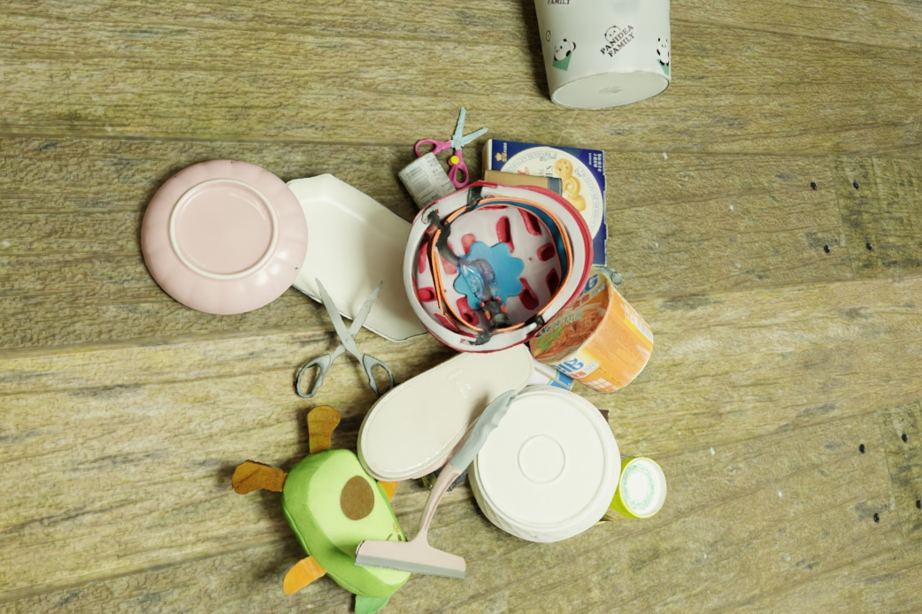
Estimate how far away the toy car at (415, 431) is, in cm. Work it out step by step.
Edges: (365, 419), (474, 419)
True size across the line of sight ≈ 14.3 cm
Size in pixels = 474 - 365 = 109 px
Focal length ≈ 810 px
Distance from the camera = focal length * true size / size in pixels = 810 * 14.3 / 109 = 106.3 cm
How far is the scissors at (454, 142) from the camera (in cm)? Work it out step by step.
Edges: (487, 129), (448, 177)
True size across the line of sight ≈ 8.9 cm
Size in pixels = sqrt((487 - 448)^2 + (177 - 129)^2) = 62 px
Distance from the camera = focal length * true size / size in pixels = 810 * 8.9 / 62 = 116.3 cm
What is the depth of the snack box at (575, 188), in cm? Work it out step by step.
Edges: (482, 177), (604, 177)
True size across the line of sight ≈ 17.9 cm
Size in pixels = 604 - 482 = 122 px
Distance from the camera = focal length * true size / size in pixels = 810 * 17.9 / 122 = 118.8 cm
